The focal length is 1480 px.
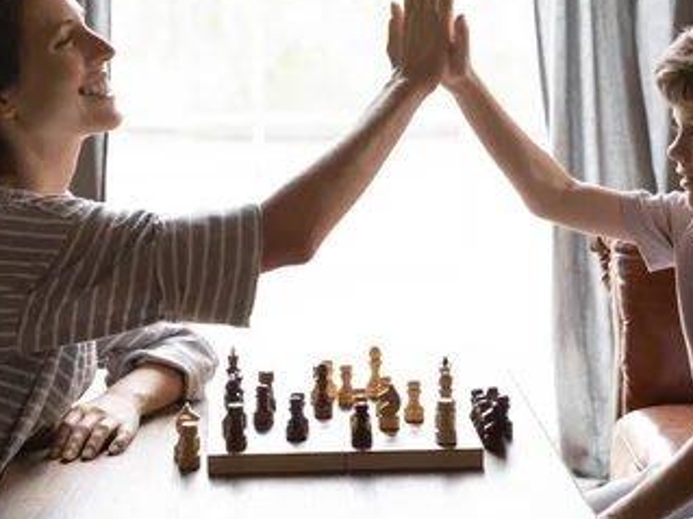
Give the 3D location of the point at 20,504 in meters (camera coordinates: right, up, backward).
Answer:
(-0.32, -0.24, -1.47)

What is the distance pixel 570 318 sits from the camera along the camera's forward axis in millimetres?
3523

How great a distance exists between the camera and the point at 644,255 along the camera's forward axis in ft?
7.64

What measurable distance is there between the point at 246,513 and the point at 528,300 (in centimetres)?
236

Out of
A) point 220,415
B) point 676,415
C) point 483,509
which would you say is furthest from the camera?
point 676,415

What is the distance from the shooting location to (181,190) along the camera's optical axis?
366 cm

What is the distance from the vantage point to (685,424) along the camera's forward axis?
2.49 metres

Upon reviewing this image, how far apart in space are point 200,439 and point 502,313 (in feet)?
7.04

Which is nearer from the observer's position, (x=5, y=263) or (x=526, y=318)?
(x=5, y=263)

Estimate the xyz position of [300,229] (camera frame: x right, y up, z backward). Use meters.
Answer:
(-0.05, 0.03, -1.66)

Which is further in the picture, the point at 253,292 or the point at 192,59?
the point at 192,59

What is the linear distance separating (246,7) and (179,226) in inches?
81.8

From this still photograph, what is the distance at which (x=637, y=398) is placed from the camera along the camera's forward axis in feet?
8.75

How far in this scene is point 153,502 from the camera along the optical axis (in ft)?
4.84

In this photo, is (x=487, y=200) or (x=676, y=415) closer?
(x=676, y=415)

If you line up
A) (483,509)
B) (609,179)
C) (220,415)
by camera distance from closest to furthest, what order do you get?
(483,509)
(220,415)
(609,179)

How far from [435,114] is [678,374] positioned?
125 centimetres

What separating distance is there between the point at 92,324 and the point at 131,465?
157mm

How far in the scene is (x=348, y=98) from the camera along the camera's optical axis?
3683mm

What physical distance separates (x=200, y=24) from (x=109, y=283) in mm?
2092

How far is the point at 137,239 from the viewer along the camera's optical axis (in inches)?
63.1

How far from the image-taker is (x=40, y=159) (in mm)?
1846

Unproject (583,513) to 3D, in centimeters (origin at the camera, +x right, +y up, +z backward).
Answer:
(23, -24, -141)
